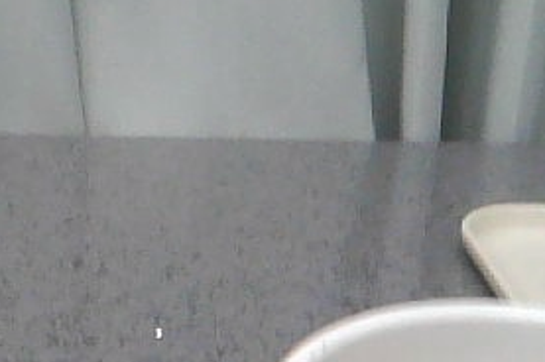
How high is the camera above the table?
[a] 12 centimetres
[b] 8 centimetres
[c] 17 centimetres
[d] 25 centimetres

c

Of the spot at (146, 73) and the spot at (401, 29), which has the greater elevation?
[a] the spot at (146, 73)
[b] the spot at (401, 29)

b

